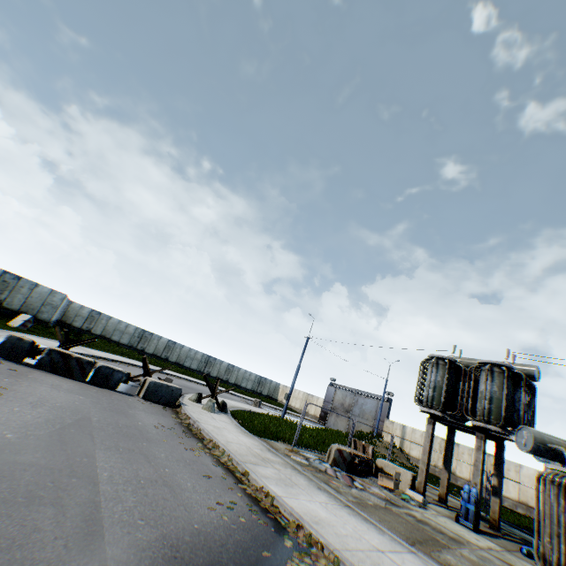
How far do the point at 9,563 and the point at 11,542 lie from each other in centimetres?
32

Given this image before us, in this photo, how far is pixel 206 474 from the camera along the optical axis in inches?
270

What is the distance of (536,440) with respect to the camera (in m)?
8.91

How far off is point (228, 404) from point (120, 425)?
14.0 meters

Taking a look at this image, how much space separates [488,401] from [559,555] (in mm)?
5577

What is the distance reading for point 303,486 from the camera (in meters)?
8.06

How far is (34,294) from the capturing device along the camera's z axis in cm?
2561

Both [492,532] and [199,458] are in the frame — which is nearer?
[199,458]

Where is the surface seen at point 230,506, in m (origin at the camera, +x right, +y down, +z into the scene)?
(-1.06, 4.48, 5.68)

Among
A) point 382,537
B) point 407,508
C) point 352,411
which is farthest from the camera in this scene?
point 352,411

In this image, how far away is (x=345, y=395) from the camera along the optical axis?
138 ft

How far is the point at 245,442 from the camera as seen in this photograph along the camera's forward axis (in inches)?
425

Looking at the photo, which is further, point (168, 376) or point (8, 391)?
point (168, 376)

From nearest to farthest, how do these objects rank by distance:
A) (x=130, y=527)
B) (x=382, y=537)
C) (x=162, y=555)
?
(x=162, y=555)
(x=130, y=527)
(x=382, y=537)

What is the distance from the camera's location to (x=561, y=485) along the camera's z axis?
24.2ft

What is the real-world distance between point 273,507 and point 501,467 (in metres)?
12.5

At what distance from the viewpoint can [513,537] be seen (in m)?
12.2

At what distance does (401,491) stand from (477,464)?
3524 millimetres

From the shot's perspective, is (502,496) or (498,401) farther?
(502,496)

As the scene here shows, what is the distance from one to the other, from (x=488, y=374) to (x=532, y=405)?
215 cm

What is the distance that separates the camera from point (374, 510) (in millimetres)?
8375

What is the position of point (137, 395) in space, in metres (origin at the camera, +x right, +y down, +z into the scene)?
(-6.64, 5.15, 12.91)

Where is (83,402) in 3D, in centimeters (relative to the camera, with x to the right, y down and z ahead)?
(-620, 373, 880)
